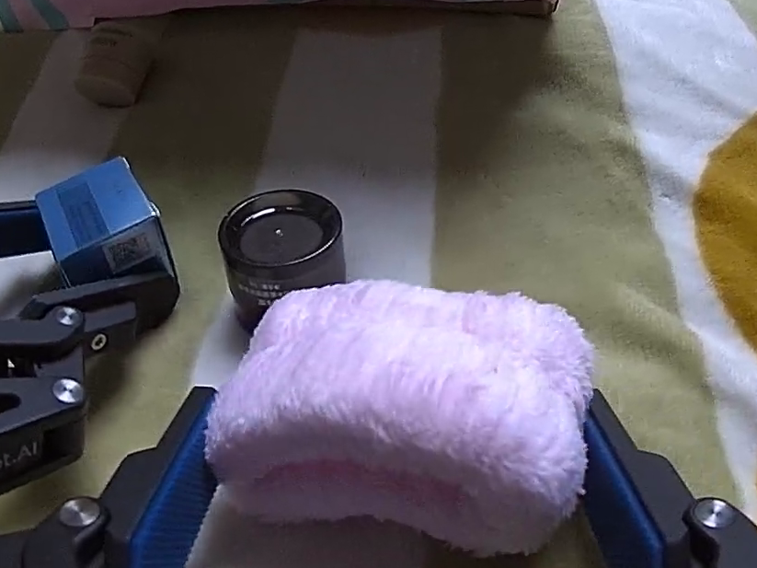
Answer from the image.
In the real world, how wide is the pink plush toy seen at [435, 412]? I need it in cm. Roughly 4.5 cm.
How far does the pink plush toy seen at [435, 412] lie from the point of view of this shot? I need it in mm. Close to 87 mm.
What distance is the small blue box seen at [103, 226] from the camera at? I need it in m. That's 0.146 m.
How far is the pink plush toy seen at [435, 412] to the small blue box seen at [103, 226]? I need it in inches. 4.4 in
